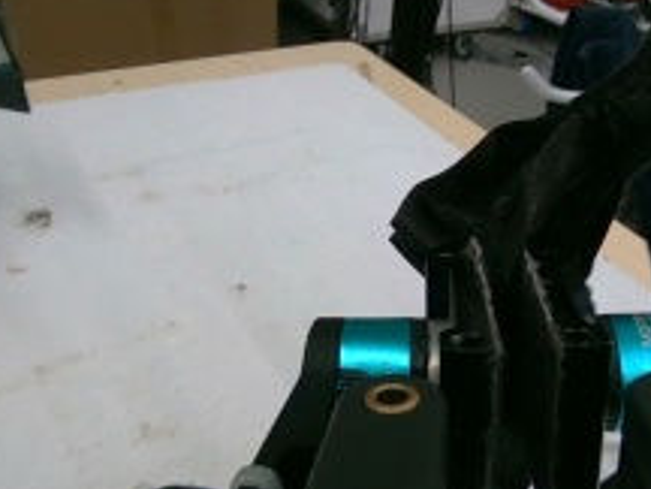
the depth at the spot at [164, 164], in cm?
54.5
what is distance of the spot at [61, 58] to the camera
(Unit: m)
1.953
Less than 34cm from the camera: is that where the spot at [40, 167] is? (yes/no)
No.
